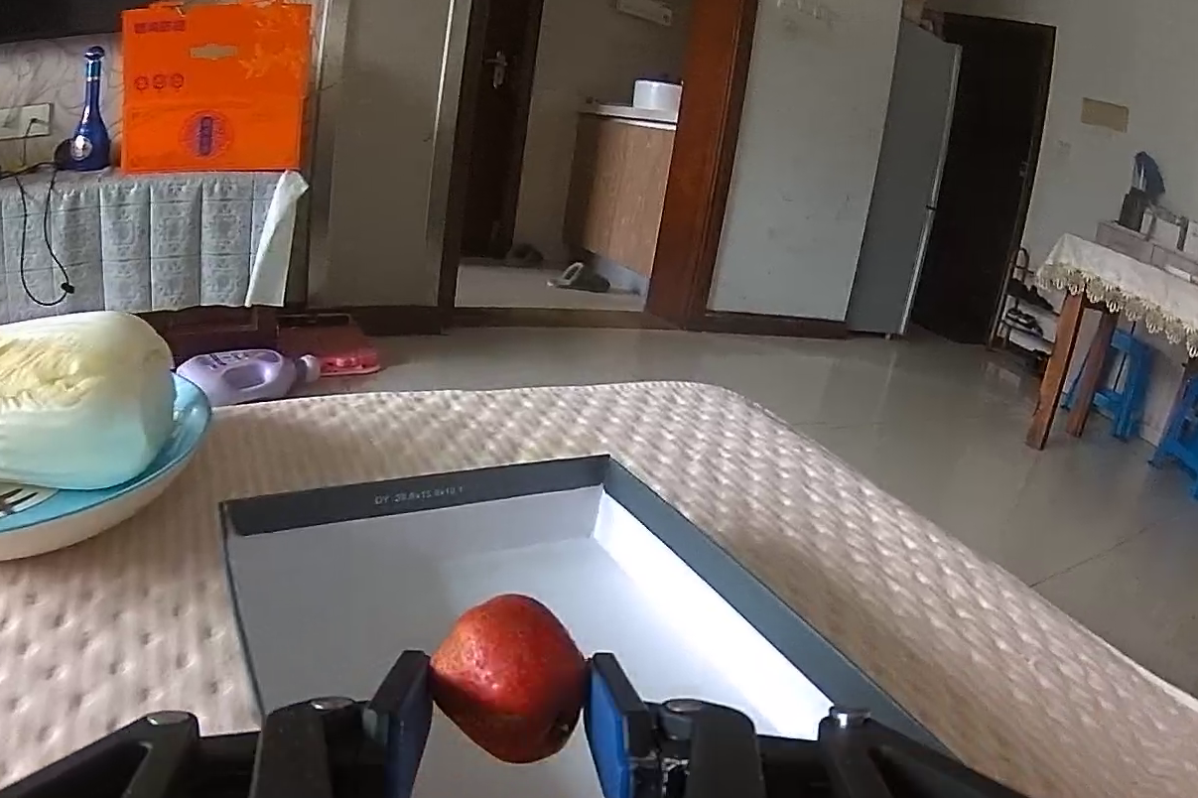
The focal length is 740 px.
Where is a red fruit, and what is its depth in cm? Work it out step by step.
Position in the image: (508, 674)
Edges: (457, 622), (569, 734)
Span in pixels = √((569 - 457)² + (734 - 622)²) = 158 px
Actual span ≈ 3.2 cm
Distance = focal length × actual span / span in pixels = 740 × 3.2 / 158 = 15.0 cm
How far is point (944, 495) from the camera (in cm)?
177.1
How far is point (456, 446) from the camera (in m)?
0.431
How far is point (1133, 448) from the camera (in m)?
2.522
